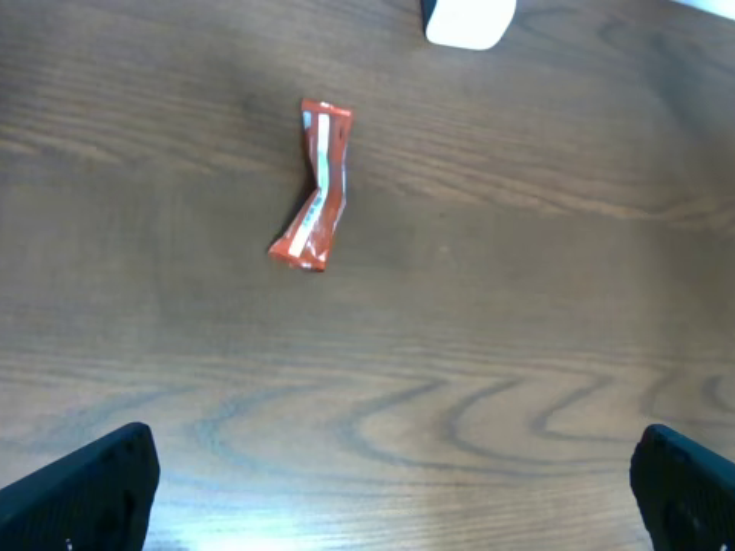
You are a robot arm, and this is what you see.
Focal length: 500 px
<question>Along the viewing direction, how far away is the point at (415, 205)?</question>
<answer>494 mm</answer>
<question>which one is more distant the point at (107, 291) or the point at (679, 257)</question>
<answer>the point at (679, 257)</answer>
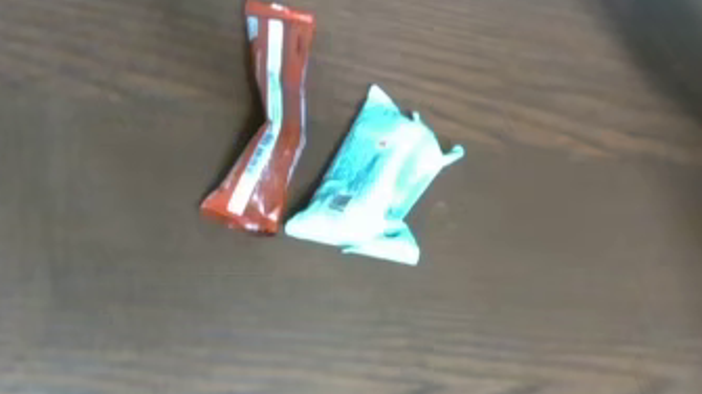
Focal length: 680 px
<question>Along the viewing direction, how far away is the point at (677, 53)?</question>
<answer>609 mm</answer>
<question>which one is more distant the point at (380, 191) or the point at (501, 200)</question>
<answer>the point at (501, 200)</answer>
